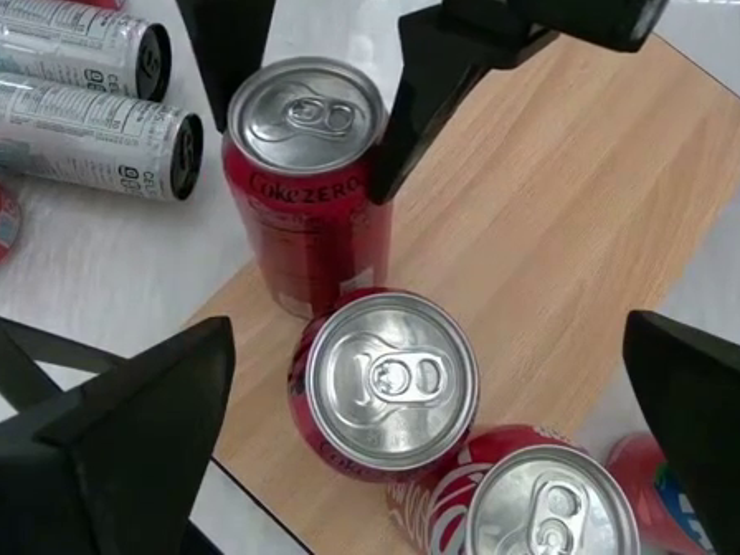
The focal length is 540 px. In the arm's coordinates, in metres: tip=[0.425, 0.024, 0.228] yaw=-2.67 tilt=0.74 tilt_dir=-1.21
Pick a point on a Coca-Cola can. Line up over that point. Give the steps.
Coca-Cola can: pixel (384, 365)
Going straight down, the gripper lands at: (391, 390)
Gap right in the picture ≈ -0.003 m
Gap up in the picture ≈ 0.007 m
Picture right, in the arm's axes = (cos(yaw), sin(yaw)) = (cos(-2.67), sin(-2.67)) = (-0.891, -0.454)
Picture up, in the arm's axes = (-sin(yaw), cos(yaw)) = (0.454, -0.891)
Move = gap right × picture right + gap up × picture up = -0.003 × (-0.891, -0.454) + 0.007 × (0.454, -0.891) = (0.006, -0.005) m
Goal = tip + move = (0.425, 0.024) + (0.006, -0.005) = (0.431, 0.019) m
Distance to move = √(0.006² + (-0.005)²) = 0.008 m
Lined up already (within 0.02 m)? 0.008 < 0.02, so yes
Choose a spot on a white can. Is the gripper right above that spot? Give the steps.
White can: pixel (71, 134)
Going straight down, the gripper lands at: (391, 390)
Gap right in the picture ≈ -0.167 m
Gap up in the picture ≈ 0.148 m
Picture right, in the arm's axes = (cos(yaw), sin(yaw)) = (cos(-2.67), sin(-2.67)) = (-0.891, -0.454)
Picture up, in the arm's axes = (-sin(yaw), cos(yaw)) = (0.454, -0.891)
Move = gap right × picture right + gap up × picture up = -0.167 × (-0.891, -0.454) + 0.148 × (0.454, -0.891) = (0.216, -0.056) m
Goal = tip + move = (0.425, 0.024) + (0.216, -0.056) = (0.641, -0.032) m
Distance to move = √(0.216² + (-0.056)²) = 0.223 m
Lined up (within 0.02 m)? 0.223 ≥ 0.02, so no
